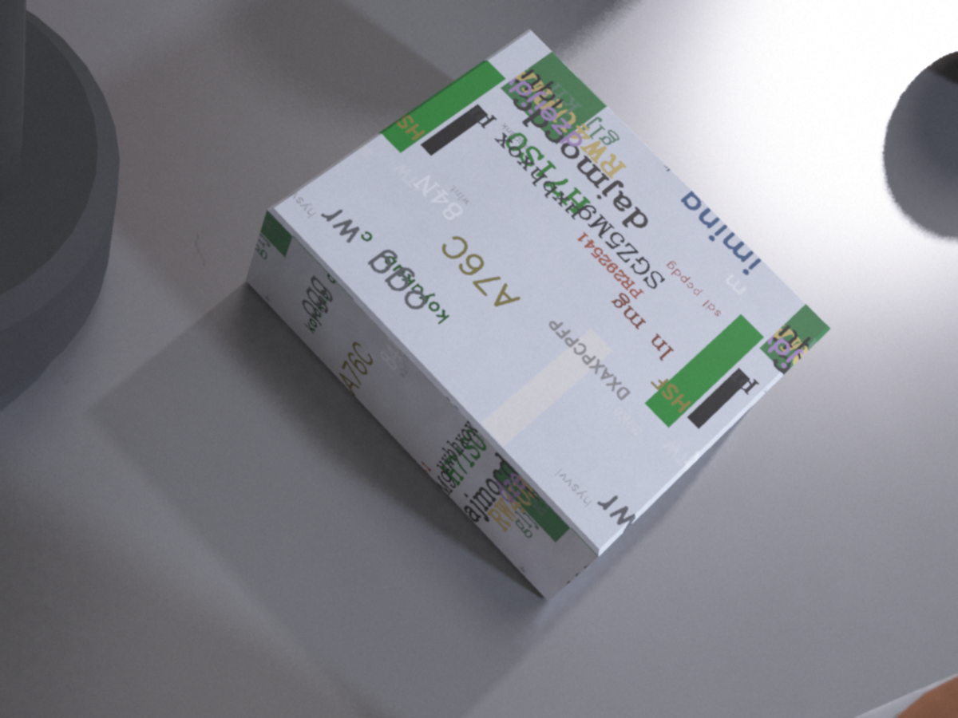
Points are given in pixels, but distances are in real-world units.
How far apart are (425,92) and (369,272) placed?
0.238 feet

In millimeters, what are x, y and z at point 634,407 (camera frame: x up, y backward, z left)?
(-9, -279, -29)

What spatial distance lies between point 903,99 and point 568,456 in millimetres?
159

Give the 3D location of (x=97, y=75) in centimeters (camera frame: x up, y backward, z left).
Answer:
(5.9, -31.1, 7.9)

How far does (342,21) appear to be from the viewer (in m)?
0.335

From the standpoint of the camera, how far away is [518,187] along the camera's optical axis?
0.293 metres

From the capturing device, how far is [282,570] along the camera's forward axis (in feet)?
0.910

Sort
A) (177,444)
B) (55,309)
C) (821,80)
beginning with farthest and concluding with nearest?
1. (821,80)
2. (177,444)
3. (55,309)

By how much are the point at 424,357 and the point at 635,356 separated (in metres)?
0.041

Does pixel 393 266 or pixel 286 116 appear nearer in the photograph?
pixel 393 266

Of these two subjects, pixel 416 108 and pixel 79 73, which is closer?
pixel 79 73

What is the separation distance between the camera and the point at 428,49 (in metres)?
0.338

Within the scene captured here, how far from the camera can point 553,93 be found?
305 mm

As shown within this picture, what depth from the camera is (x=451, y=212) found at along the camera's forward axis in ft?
0.938

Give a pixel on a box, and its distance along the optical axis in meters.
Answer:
[531,305], 0.282 meters

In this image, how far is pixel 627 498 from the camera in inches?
10.64

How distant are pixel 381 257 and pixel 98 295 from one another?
2.17 inches

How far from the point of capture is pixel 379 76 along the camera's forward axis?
331mm
